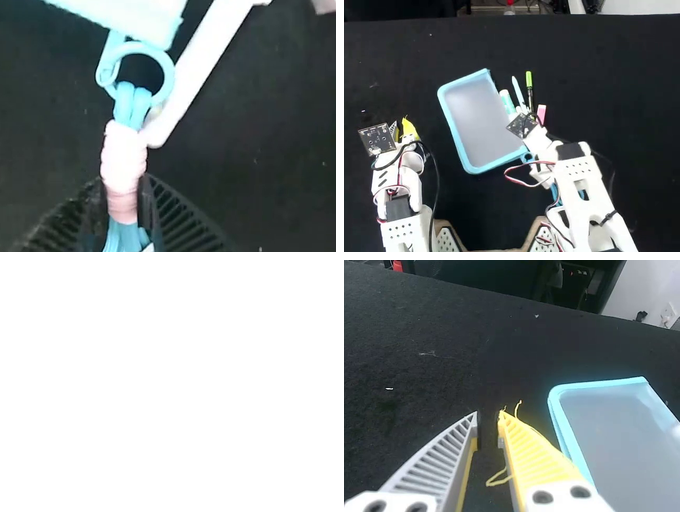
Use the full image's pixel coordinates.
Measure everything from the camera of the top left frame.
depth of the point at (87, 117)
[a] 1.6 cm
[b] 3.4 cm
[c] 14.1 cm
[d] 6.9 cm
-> [c]
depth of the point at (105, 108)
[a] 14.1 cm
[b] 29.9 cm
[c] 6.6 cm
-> [a]
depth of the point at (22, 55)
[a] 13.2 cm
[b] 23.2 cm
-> [a]
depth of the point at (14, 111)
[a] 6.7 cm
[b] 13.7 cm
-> [b]
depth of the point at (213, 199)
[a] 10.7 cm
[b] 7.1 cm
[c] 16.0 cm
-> [c]
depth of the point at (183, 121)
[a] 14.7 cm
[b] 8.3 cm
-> [a]
